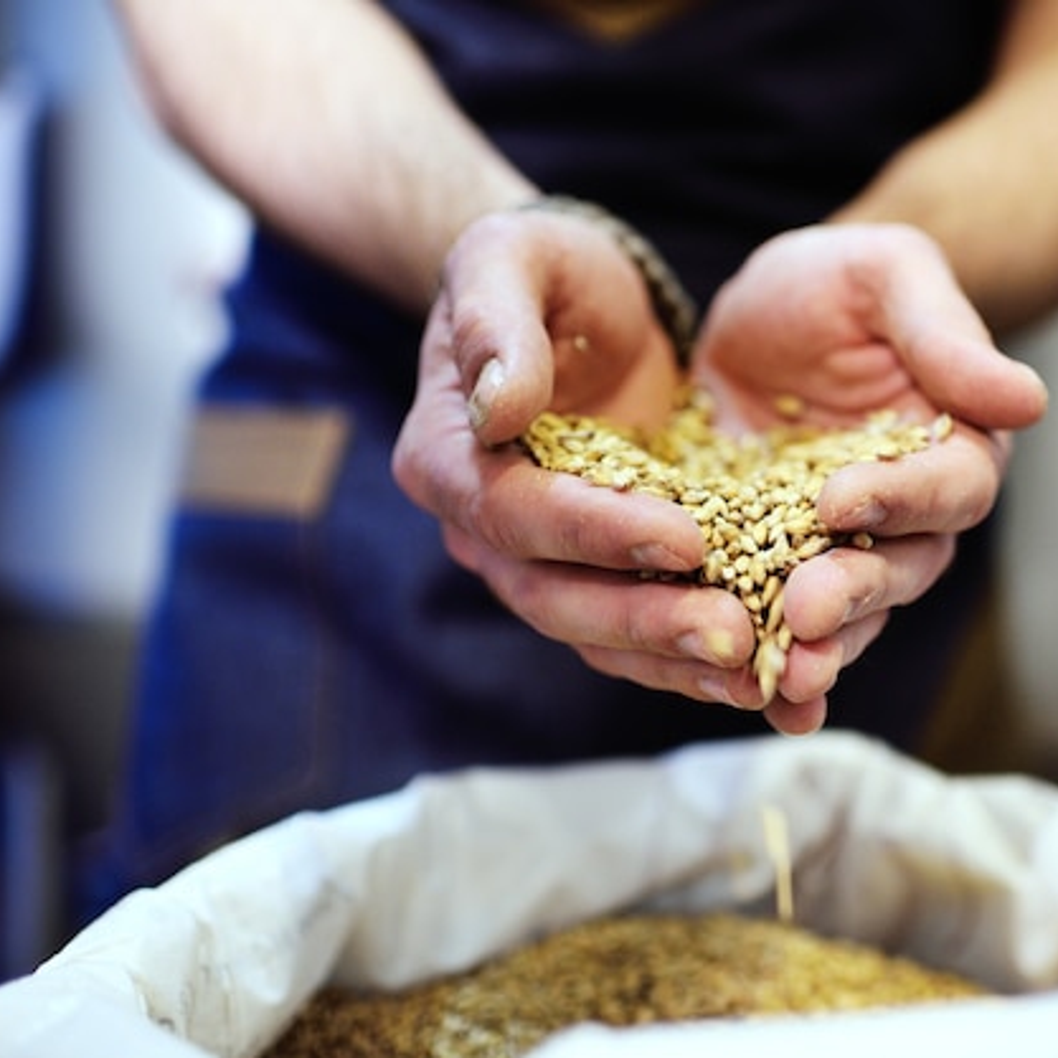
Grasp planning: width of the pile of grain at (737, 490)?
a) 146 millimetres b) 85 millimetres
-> b) 85 millimetres
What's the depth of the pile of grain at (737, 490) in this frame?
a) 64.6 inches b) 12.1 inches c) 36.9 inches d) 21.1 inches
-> d) 21.1 inches
